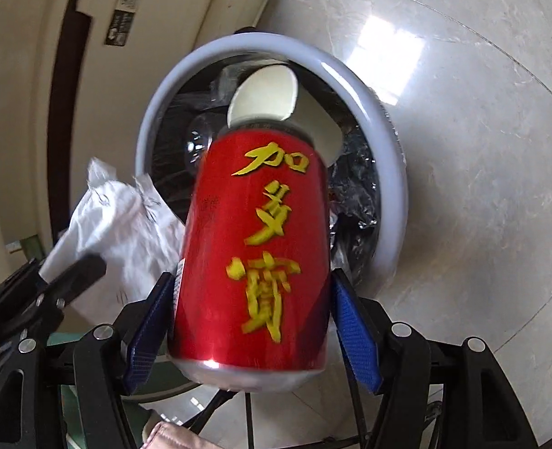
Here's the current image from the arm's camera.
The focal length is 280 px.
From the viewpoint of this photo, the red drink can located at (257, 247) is 9.3 cm away.
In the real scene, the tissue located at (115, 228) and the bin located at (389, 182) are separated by 16.3 cm, point to point.
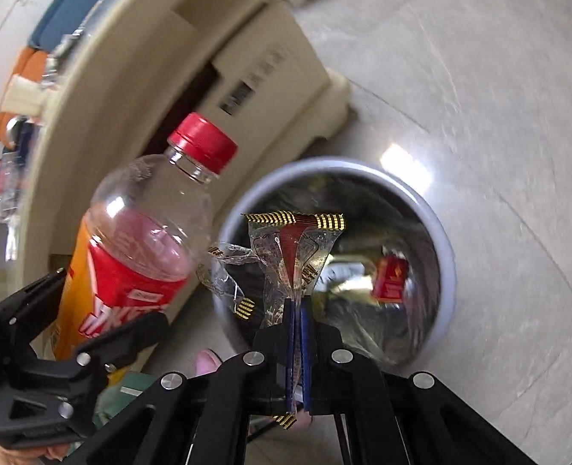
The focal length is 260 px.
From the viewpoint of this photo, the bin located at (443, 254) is 18.0 cm away.
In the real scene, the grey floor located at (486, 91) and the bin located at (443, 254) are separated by 45.6 cm, point to point.
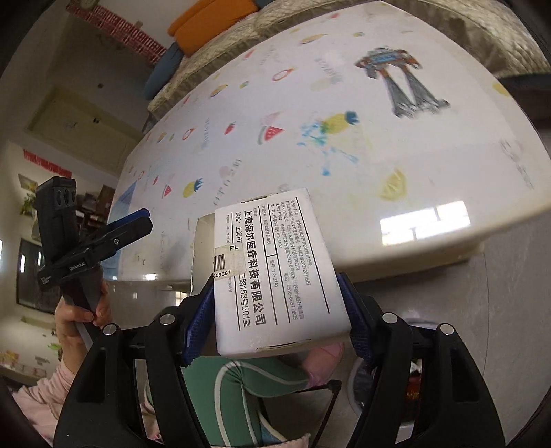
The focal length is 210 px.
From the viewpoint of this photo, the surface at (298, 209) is 12.4 cm away.
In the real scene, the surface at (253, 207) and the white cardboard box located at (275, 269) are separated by 4.6 cm, point to point.
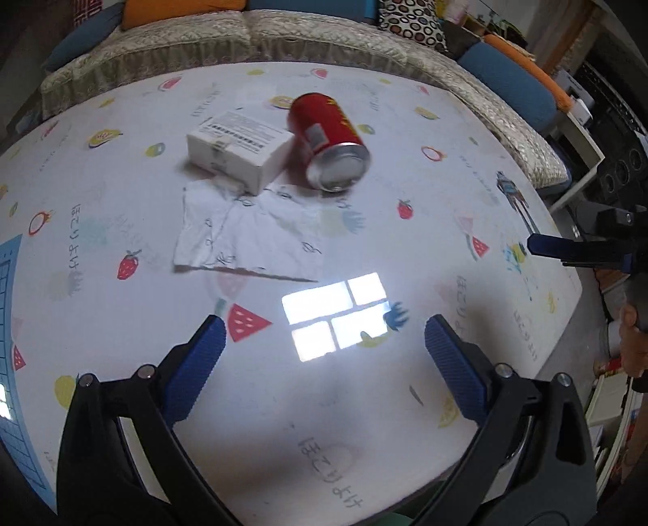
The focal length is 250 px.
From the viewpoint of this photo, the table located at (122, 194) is 19.3 cm away.
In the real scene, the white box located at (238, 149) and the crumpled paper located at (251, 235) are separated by 7.8 cm, point to point.
